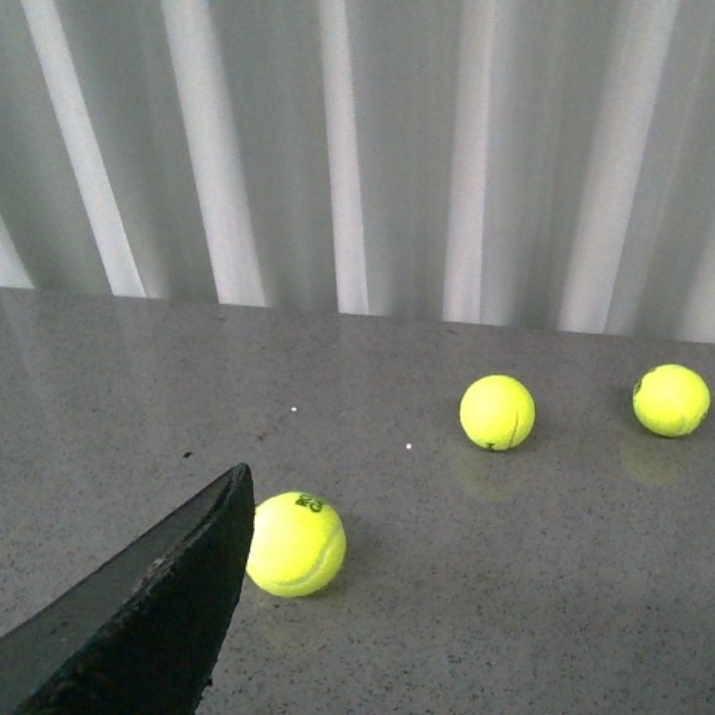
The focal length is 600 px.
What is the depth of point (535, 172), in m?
0.659
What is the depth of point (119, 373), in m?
0.611
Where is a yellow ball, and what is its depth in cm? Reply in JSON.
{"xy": [297, 544], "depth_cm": 36.2}
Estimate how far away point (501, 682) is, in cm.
35.2
